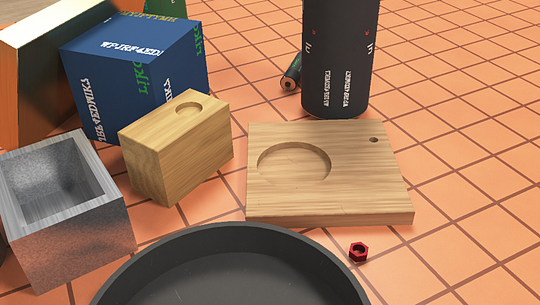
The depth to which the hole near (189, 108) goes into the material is 0.4 centimetres.
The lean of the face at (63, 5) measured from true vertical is 67 degrees.
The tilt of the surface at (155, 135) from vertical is 90 degrees.
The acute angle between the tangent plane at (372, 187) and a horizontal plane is 0 degrees.
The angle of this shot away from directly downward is 52 degrees.
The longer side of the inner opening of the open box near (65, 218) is 6.2 centimetres.
